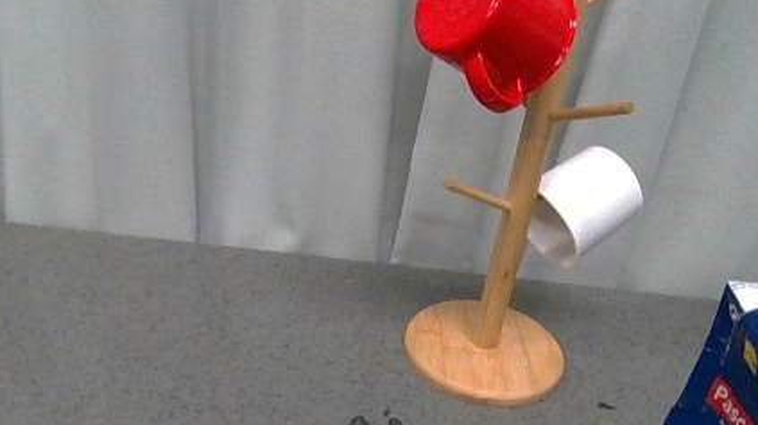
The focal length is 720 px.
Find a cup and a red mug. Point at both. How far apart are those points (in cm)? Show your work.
Cup: at (590, 194), depth ≈ 50.7 cm
Red mug: at (499, 22), depth ≈ 39.1 cm
Gap in the image plane ≈ 12.3 cm
Depth gap = 50.7 - 39.1 = 11.6 cm
Straight-line distance = √(gap in the image plane² + depth gap²) = √(12.3² + 11.6²) = 16.9 cm
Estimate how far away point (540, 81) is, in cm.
43.1
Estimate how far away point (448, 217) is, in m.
0.67
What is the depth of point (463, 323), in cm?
61.2
